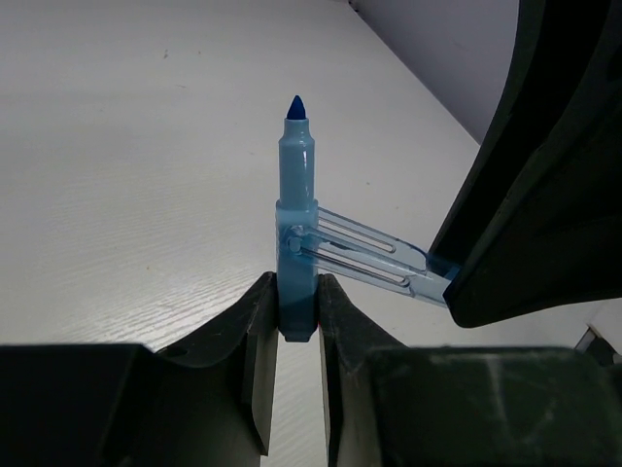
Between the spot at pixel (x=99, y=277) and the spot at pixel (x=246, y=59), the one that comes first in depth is the spot at pixel (x=99, y=277).
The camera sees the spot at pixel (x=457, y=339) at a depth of 36.1 centimetres.
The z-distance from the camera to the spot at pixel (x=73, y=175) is 28.7 centimetres.
